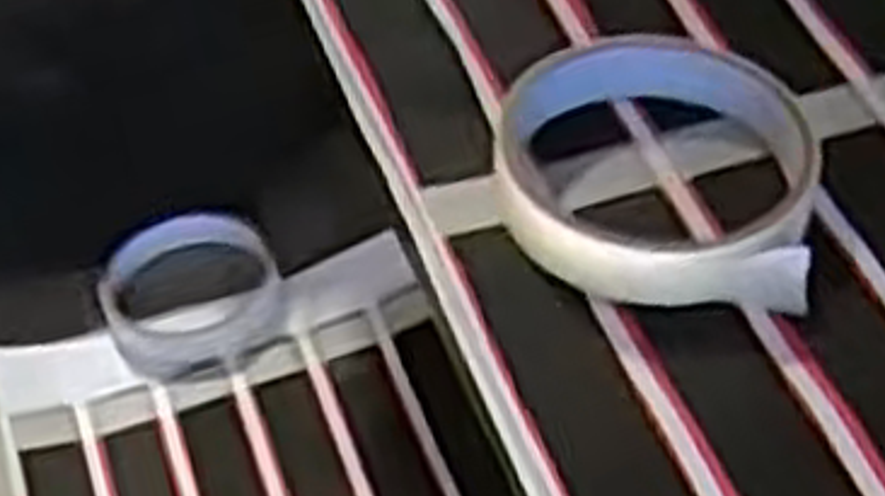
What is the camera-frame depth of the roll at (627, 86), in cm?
43.9
